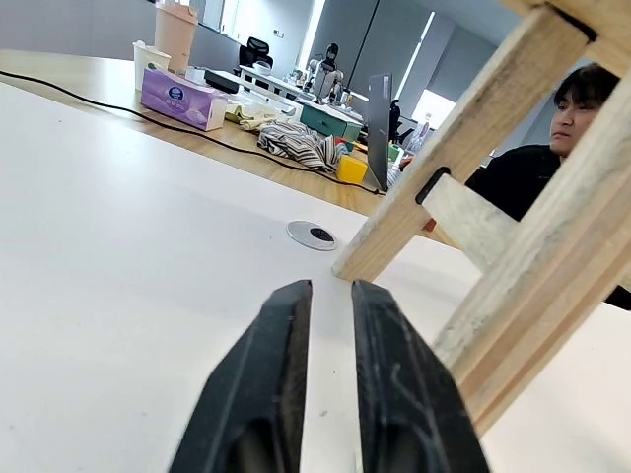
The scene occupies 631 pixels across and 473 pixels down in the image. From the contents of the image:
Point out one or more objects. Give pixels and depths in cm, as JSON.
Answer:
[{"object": "crossbar", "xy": [477, 225], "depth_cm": 16.0}]

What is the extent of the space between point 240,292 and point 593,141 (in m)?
0.197

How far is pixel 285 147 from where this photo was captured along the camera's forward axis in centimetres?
63.6

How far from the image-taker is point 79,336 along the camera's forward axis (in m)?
0.141

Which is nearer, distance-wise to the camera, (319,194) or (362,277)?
(362,277)

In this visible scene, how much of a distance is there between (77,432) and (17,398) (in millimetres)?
27

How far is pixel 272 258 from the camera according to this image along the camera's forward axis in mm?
258

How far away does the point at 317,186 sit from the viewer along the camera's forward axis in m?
0.534

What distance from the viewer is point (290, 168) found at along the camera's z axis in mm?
567

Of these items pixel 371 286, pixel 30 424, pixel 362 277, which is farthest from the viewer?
pixel 362 277

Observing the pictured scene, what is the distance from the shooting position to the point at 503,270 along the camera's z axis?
12.6cm

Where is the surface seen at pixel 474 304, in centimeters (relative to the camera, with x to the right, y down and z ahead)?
(6.5, 1.9, 13.1)

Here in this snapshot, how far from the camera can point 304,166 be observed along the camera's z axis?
62.4 centimetres

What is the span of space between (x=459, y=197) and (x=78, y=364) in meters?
0.211

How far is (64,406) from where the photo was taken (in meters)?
0.116

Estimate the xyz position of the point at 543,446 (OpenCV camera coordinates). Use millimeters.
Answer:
(140, 120, 191)

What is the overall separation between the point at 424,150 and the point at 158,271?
0.201 m

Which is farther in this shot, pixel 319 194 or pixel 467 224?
pixel 319 194
